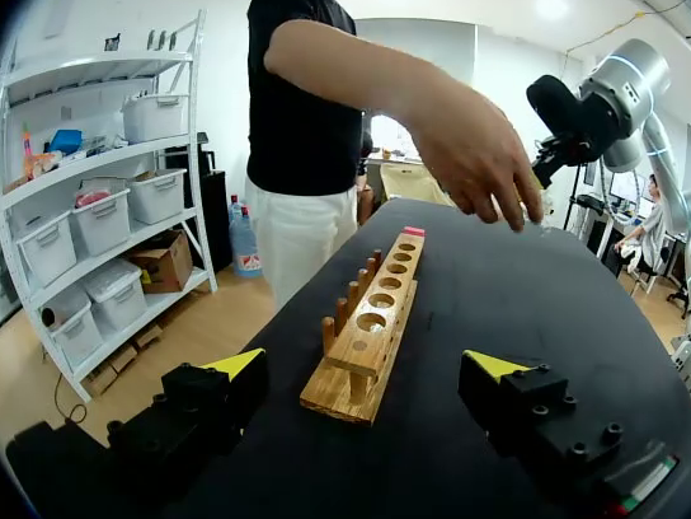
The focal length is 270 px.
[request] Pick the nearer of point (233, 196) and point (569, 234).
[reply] Point (569, 234) is nearer the lens.
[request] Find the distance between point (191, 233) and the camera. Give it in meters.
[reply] 1.52 m or so.
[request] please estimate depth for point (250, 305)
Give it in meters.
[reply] It's roughly 1.55 m from the lens.
